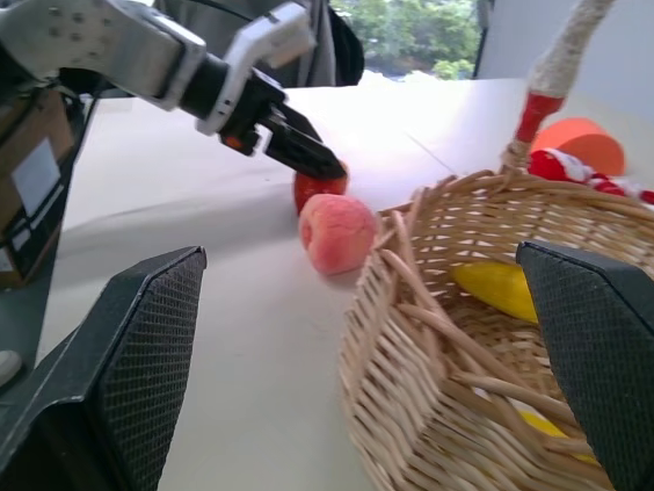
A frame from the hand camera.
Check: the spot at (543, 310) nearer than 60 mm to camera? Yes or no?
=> No
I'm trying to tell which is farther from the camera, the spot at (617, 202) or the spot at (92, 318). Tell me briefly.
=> The spot at (617, 202).
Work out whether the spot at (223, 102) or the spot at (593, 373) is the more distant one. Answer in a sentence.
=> My answer is the spot at (223, 102).
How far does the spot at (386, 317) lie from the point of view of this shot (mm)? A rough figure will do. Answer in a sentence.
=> It's 184 mm away.
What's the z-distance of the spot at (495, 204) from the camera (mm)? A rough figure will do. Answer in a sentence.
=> The depth is 284 mm.
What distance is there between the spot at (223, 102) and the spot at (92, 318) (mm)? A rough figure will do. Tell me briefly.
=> About 299 mm apart.
